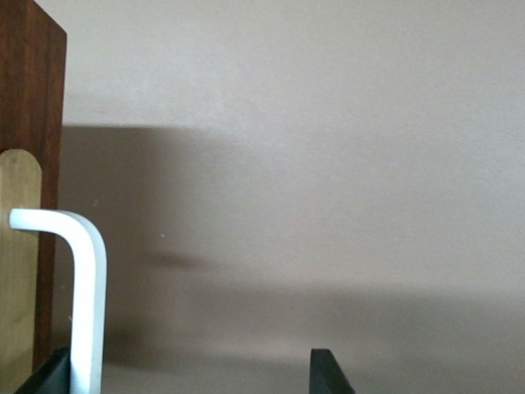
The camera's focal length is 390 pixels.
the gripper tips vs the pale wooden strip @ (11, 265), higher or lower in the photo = lower
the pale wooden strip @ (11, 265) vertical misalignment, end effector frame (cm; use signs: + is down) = -4.2
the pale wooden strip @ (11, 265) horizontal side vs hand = left
